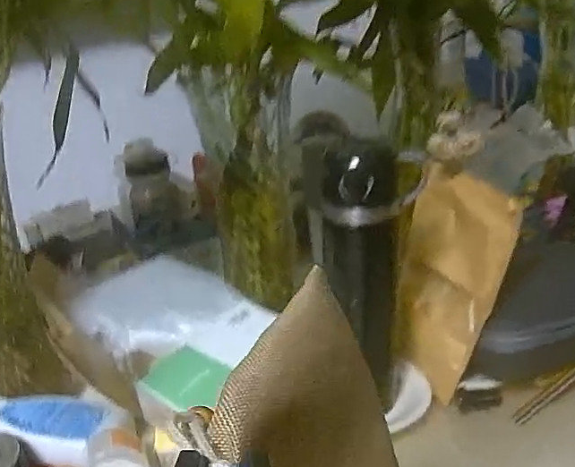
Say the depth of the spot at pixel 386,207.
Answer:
0.507 m
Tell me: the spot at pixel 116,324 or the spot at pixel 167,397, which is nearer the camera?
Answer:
The spot at pixel 167,397
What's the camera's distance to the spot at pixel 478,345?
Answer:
0.569 m
